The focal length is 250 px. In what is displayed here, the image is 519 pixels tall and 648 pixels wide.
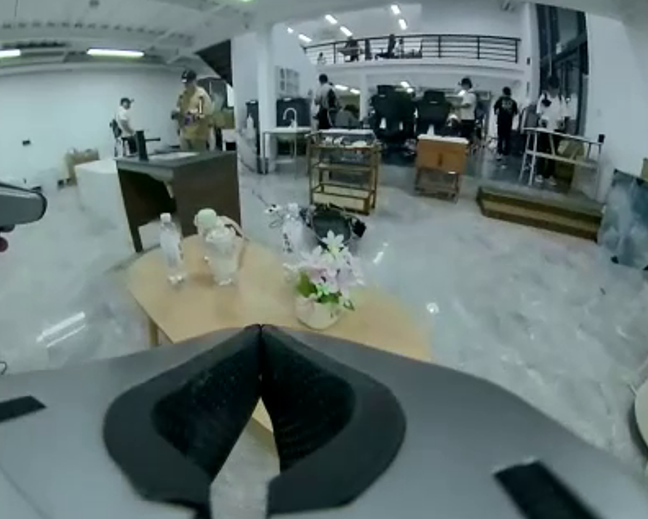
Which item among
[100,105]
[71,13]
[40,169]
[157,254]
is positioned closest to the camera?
[157,254]

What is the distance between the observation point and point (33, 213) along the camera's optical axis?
0.332ft

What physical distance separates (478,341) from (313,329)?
1017mm

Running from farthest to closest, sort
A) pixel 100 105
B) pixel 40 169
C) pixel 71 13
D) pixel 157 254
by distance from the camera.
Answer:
pixel 100 105 > pixel 40 169 > pixel 71 13 > pixel 157 254

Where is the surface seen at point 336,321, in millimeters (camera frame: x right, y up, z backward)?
(34, -163, -667)

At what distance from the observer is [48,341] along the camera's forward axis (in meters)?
0.776

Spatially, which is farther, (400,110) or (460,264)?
(400,110)

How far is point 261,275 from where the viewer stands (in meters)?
0.807

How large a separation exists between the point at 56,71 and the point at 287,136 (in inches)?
197.85

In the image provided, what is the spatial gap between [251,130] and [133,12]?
9.361 feet

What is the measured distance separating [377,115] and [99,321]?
13.880ft

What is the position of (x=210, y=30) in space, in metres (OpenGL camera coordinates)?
(-1.937, 4.266, -3.020)

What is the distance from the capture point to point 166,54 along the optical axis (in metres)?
3.372

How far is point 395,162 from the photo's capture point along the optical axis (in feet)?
11.598

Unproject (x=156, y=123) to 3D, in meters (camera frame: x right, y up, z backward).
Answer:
(-3.811, 3.075, -4.234)

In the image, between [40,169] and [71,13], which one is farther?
[40,169]

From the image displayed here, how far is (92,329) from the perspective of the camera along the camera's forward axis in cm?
93.9

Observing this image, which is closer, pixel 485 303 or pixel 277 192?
pixel 485 303

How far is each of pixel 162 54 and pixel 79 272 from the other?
204.88 inches

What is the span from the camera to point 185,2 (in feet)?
5.994

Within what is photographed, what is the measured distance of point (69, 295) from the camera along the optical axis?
1.078 metres

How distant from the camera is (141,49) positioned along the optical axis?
2.731 meters

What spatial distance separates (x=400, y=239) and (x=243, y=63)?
4.285 metres
